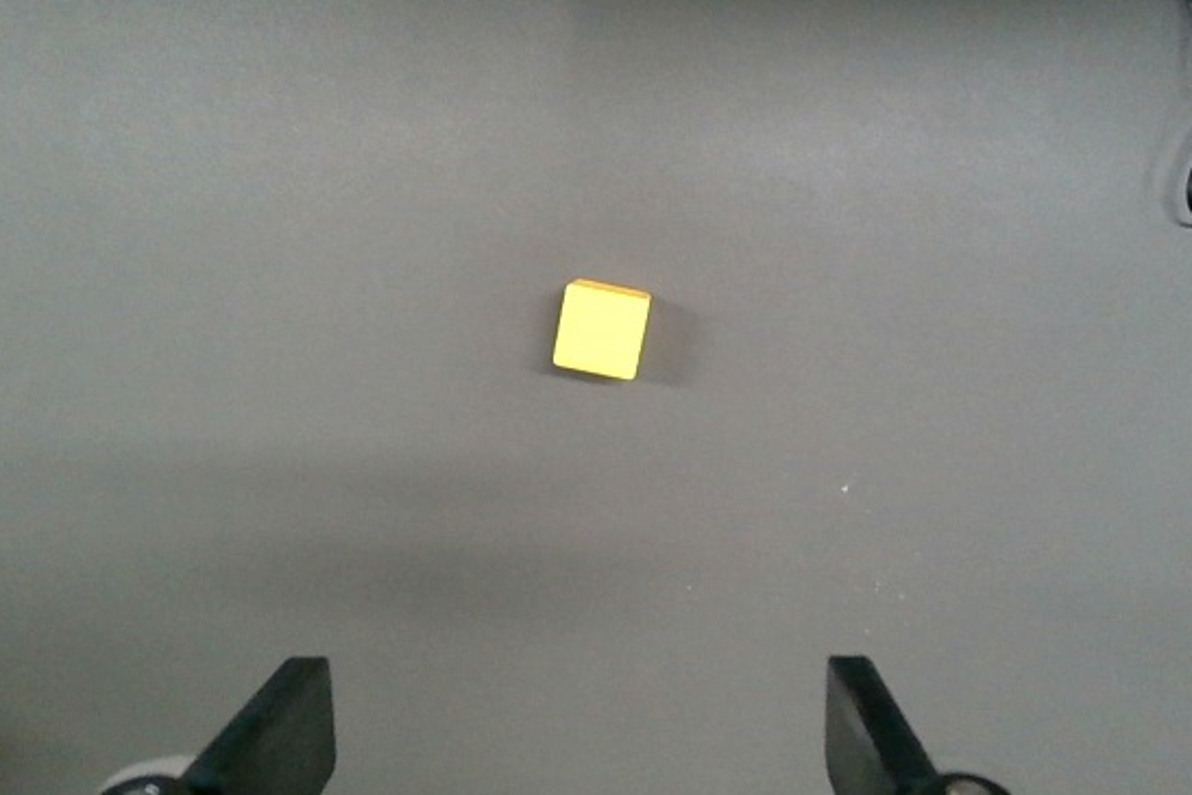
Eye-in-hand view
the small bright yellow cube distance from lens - 50.0 cm.
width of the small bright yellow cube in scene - 4.9 cm.
